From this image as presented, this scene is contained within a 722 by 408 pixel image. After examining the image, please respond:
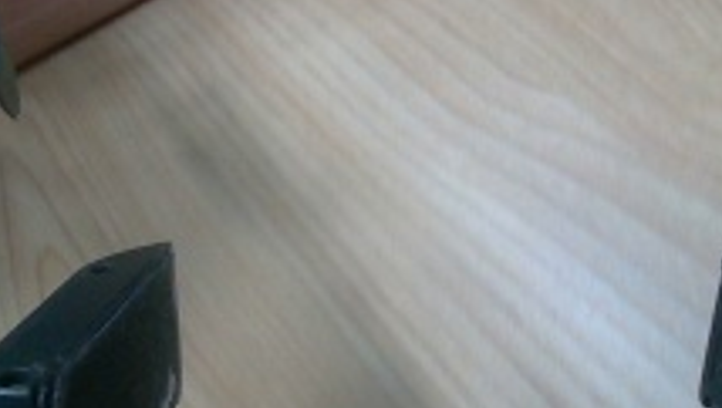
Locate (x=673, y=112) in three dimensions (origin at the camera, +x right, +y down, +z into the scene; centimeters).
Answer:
(7.4, -2.1, 17.4)

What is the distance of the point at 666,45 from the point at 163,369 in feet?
0.51

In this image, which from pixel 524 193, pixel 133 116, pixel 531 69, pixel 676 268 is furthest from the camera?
pixel 133 116

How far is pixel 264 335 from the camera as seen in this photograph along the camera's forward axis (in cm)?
16.3

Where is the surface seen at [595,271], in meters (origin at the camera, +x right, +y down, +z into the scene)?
(0.049, 0.014, 0.153)

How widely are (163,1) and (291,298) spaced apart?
0.461ft

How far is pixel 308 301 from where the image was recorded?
166 millimetres

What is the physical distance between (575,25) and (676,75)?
33 millimetres

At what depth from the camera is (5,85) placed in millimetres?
119

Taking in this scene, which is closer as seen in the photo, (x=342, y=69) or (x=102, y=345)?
(x=102, y=345)

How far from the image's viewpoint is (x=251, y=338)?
163 mm

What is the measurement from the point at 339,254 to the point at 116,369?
100 millimetres

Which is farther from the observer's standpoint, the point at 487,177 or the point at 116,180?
the point at 116,180

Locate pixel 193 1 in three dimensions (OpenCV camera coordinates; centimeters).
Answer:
(-5.7, -6.8, 25.6)

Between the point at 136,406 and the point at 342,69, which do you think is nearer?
the point at 136,406

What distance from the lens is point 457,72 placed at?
201mm

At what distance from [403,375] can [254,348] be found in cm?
3.5

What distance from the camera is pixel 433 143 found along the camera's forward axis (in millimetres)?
187

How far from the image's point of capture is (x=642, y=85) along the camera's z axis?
0.597 ft

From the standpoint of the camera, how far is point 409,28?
21.8 cm

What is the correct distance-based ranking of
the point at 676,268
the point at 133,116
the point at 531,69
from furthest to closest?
the point at 133,116 → the point at 531,69 → the point at 676,268

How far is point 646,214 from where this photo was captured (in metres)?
0.16

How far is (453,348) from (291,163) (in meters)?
0.07
